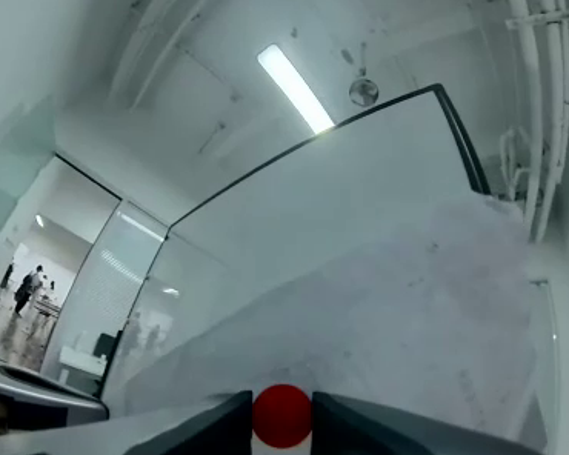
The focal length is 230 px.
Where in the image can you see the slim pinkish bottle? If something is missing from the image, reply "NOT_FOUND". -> NOT_FOUND
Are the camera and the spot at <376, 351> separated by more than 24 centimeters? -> No
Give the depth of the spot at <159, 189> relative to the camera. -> Roughly 268 centimeters
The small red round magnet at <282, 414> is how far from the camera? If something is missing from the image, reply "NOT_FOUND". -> Roughly 8 centimeters
